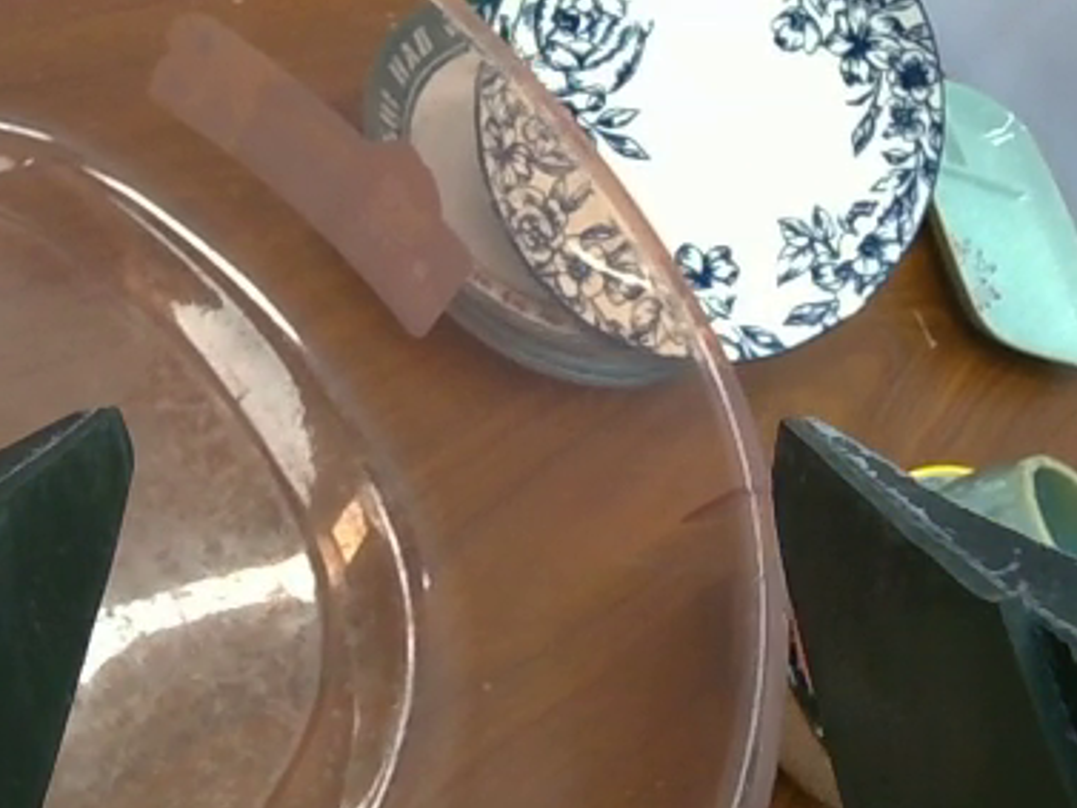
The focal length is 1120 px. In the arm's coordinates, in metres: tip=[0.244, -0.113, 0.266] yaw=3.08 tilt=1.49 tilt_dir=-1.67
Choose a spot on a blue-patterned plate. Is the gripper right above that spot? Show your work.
Blue-patterned plate: pixel (752, 78)
Going straight down, the gripper lands at: (114, 797)
Gap right in the image ≈ 0.202 m
Gap up in the image ≈ 0.293 m
Image right, in the arm's axes = (cos(yaw), sin(yaw)) = (cos(3.08), sin(3.08)) = (-0.998, 0.062)
Image up, in the arm's axes = (-sin(yaw), cos(yaw)) = (-0.062, -0.998)
Move = gap right × image right + gap up × image up = 0.202 × (-0.998, 0.062) + 0.293 × (-0.062, -0.998) = (-0.220, -0.280) m
New position = tip + move = (0.244, -0.113) + (-0.220, -0.280) = (0.024, -0.393) m
Length of the move = √((-0.220)² + (-0.280)²) = 0.356 m
Lined up (within 0.02 m)? 0.356 ≥ 0.02, so no
